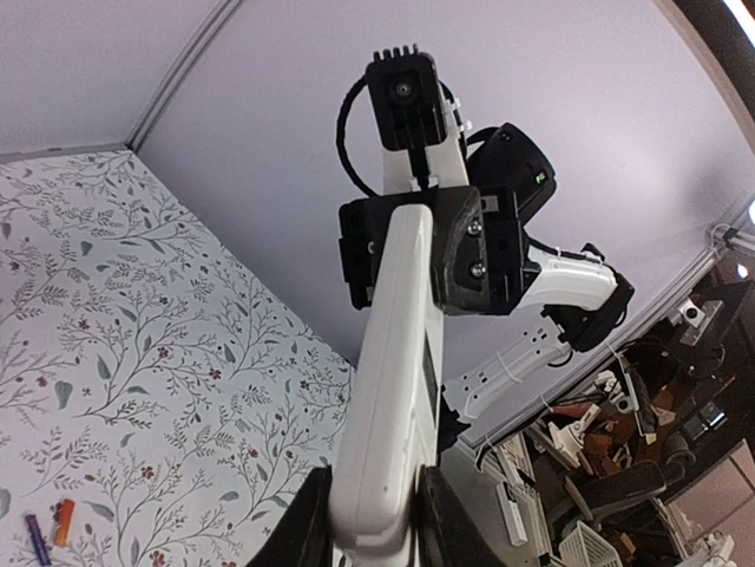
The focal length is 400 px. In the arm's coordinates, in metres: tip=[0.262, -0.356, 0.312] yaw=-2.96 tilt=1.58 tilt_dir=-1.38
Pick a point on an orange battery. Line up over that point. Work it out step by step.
Orange battery: at (66, 513)
Where the gripper would land: (375, 486)
Offset right in the picture ≈ -0.062 m
Offset up in the picture ≈ 0.063 m (measured in the arm's xy plane; from this camera angle, the point appears below the landing spot)
Picture right, in the arm's axes = (cos(yaw), sin(yaw)) = (cos(-2.96), sin(-2.96)) = (-0.984, -0.181)
Picture up, in the arm's axes = (-sin(yaw), cos(yaw)) = (0.181, -0.984)
Move = offset right · picture right + offset up · picture up = -0.062 · (-0.984, -0.181) + 0.063 · (0.181, -0.984) = (0.072, -0.051) m
Target = tip + move = (0.262, -0.356) + (0.072, -0.051) = (0.334, -0.407) m
Distance to move = √(0.072² + (-0.051)²) = 0.088 m
Lined up before moving (within 0.02 m)? 0.088 ≥ 0.02, so no
